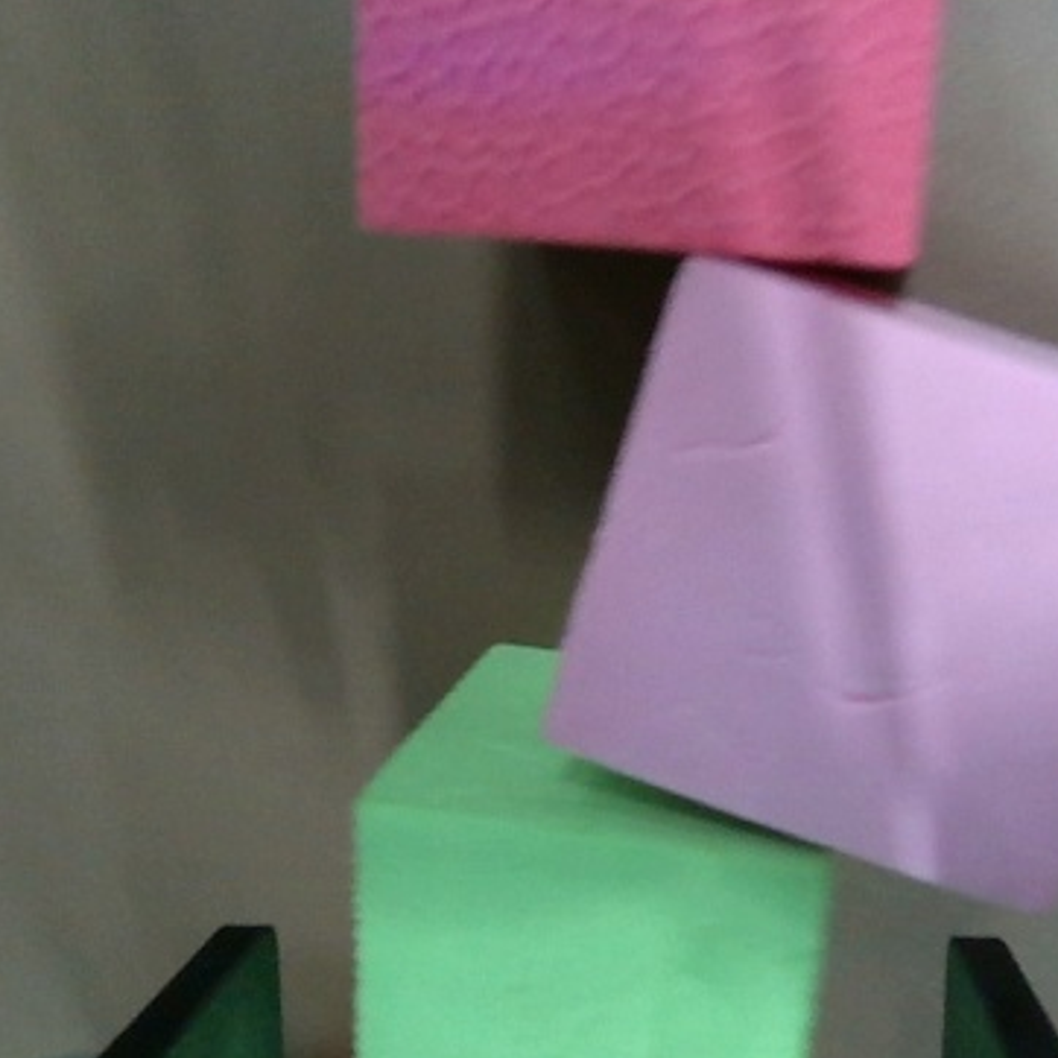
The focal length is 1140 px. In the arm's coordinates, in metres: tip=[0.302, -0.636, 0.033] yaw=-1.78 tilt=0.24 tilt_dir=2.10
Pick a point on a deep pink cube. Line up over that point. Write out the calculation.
Deep pink cube: at (650, 39)
Where the gripper would land: (615, 993)
Error right in the image ≈ 0.012 m
Error up in the image ≈ 0.124 m
Image right, in the arm's axes = (cos(yaw), sin(yaw)) = (cos(-1.78), sin(-1.78)) = (-0.208, -0.978)
Image up, in the arm's axes = (-sin(yaw), cos(yaw)) = (0.978, -0.208)
Move = error right × image right + error up × image up = 0.012 × (-0.208, -0.978) + 0.124 × (0.978, -0.208) = (0.119, -0.038) m
Goal = tip + move = (0.302, -0.636) + (0.119, -0.038) = (0.421, -0.674) m
Distance to move = √(0.119² + (-0.038)²) = 0.125 m
Lined up already (within 0.02 m)? 0.125 ≥ 0.02, so no
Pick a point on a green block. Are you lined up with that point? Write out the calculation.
Green block: at (585, 1006)
Where the gripper would land: (615, 993)
Error right in the image ≈ 0.001 m
Error up in the image ≈ 0.010 m
Image right, in the arm's axes = (cos(yaw), sin(yaw)) = (cos(-1.78), sin(-1.78)) = (-0.208, -0.978)
Image up, in the arm's axes = (-sin(yaw), cos(yaw)) = (0.978, -0.208)
Move = error right × image right + error up × image up = 0.001 × (-0.208, -0.978) + 0.010 × (0.978, -0.208) = (0.010, -0.003) m
Goal = tip + move = (0.302, -0.636) + (0.010, -0.003) = (0.312, -0.639) m
Distance to move = √(0.010² + (-0.003)²) = 0.010 m
Lined up (within 0.02 m)? 0.010 < 0.02, so yes
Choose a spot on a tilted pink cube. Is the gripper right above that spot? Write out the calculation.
Tilted pink cube: at (910, 580)
Where the gripper would land: (615, 993)
Error right in the image ≈ 0.040 m
Error up in the image ≈ 0.068 m
Image right, in the arm's axes = (cos(yaw), sin(yaw)) = (cos(-1.78), sin(-1.78)) = (-0.208, -0.978)
Image up, in the arm's axes = (-sin(yaw), cos(yaw)) = (0.978, -0.208)
Move = error right × image right + error up × image up = 0.040 × (-0.208, -0.978) + 0.068 × (0.978, -0.208) = (0.058, -0.053) m
Goal = tip + move = (0.302, -0.636) + (0.058, -0.053) = (0.360, -0.689) m
Distance to move = √(0.058² + (-0.053)²) = 0.079 m
Lined up (within 0.02 m)? 0.079 ≥ 0.02, so no
